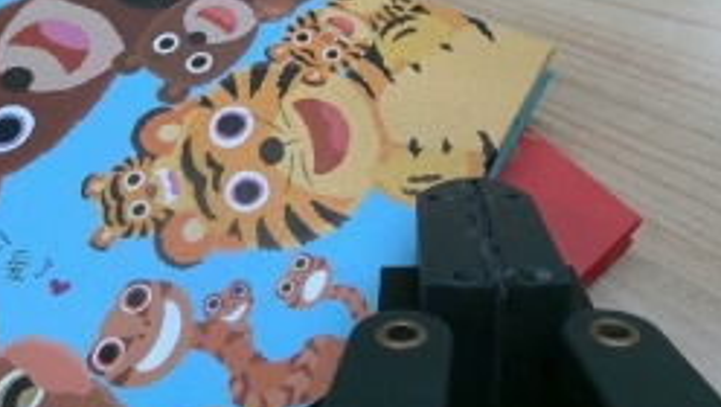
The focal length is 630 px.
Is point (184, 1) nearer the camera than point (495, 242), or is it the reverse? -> point (495, 242)
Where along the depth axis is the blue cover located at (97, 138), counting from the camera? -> about 0.128 m
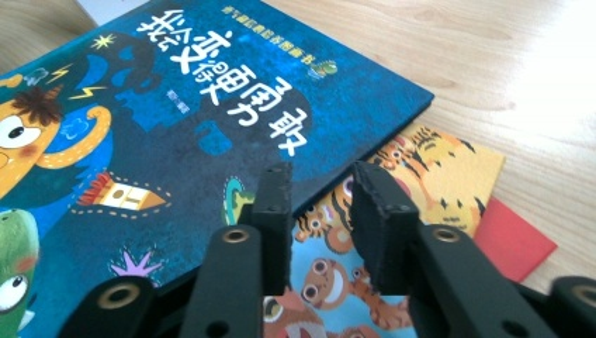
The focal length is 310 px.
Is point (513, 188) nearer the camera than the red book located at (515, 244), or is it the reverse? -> the red book located at (515, 244)
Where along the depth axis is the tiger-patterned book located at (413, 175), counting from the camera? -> about 0.129 m
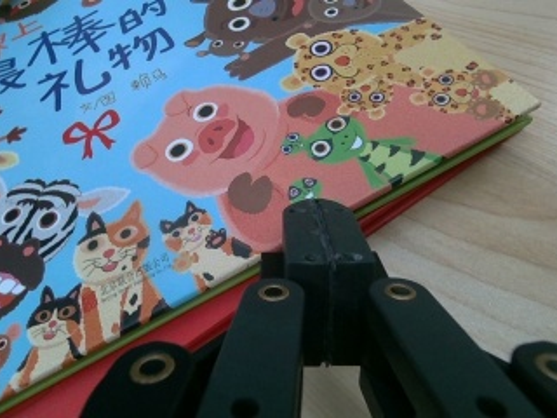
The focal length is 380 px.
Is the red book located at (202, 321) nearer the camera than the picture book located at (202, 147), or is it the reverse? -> the red book
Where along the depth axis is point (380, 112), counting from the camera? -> about 0.120 m
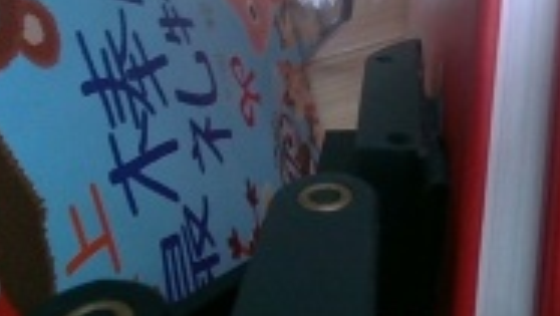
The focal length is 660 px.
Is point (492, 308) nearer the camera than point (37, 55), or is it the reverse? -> point (492, 308)
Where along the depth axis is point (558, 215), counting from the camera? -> about 0.069 m
